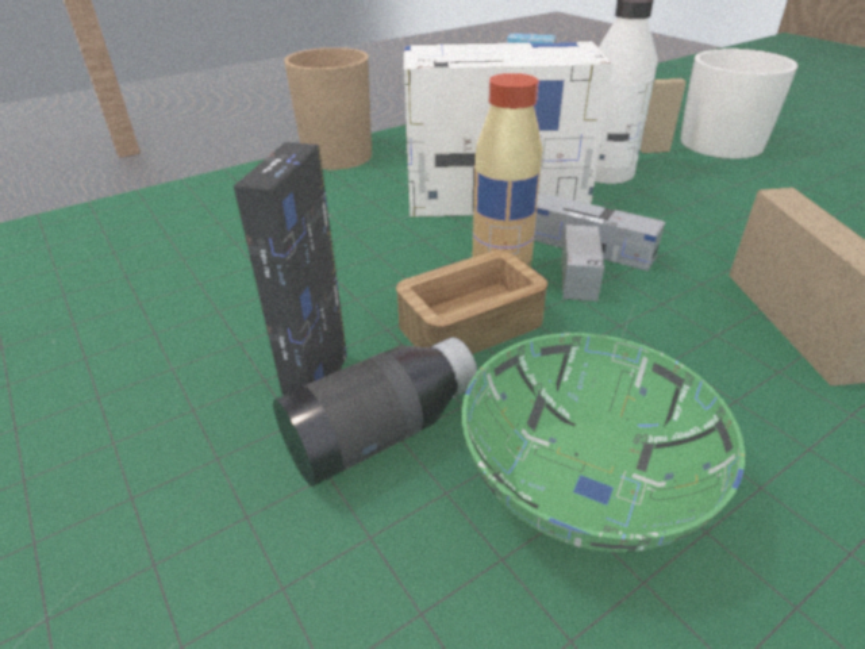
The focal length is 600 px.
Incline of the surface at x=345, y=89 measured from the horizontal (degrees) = 88
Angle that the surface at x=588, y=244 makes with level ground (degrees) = 0
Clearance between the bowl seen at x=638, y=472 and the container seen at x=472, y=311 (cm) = 4.7
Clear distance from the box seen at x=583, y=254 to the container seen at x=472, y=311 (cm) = 2.6
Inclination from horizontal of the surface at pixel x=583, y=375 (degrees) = 56
